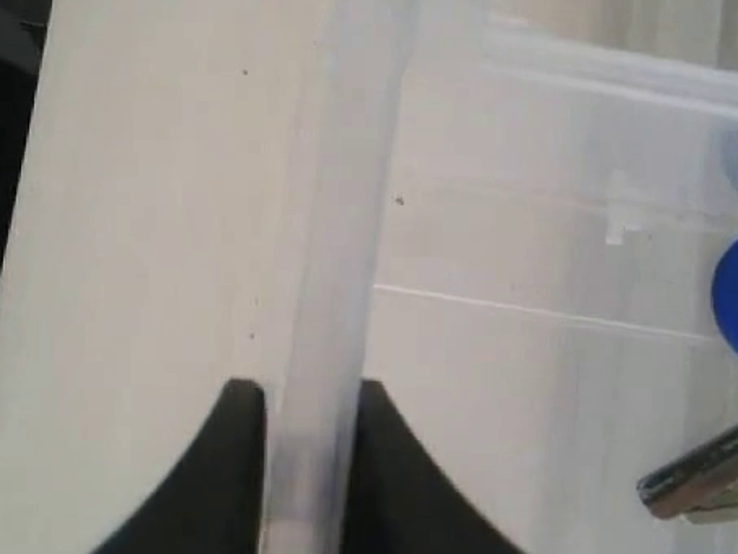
point 132,530 depth estimate: 77mm.
point 373,484 depth estimate: 90mm.
point 567,504 depth estimate: 316mm.
point 217,13 depth estimate: 306mm.
point 562,468 depth estimate: 318mm.
point 261,38 depth estimate: 310mm.
range to point 116,339: 287mm.
